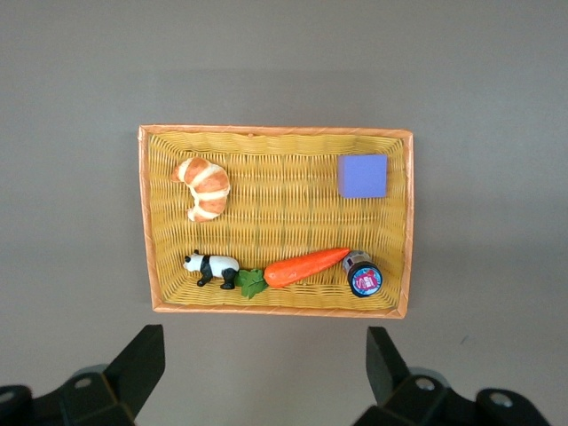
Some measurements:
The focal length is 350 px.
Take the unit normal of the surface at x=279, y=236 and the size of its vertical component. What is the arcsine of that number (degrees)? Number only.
90
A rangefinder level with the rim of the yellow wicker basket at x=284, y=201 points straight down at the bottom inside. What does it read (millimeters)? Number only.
63
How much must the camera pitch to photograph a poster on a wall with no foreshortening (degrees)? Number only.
82
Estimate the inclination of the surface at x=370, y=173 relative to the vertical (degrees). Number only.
90
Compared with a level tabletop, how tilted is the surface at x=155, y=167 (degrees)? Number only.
67
